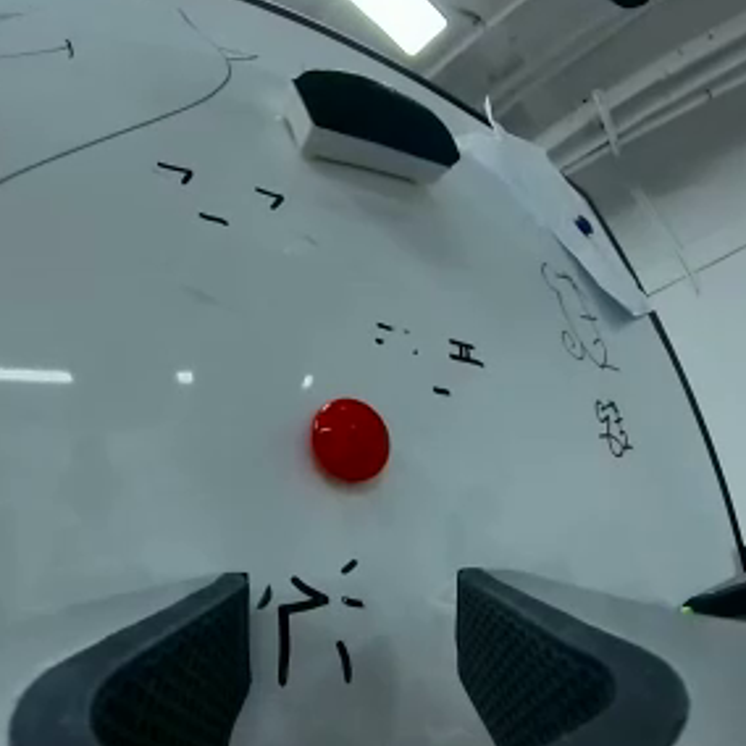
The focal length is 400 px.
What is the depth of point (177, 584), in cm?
9.5
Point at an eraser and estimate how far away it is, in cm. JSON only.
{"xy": [371, 122], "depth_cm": 21.0}
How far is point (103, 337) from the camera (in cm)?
11.4
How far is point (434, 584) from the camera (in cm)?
13.4
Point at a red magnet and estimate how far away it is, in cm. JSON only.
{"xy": [350, 445], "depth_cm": 13.4}
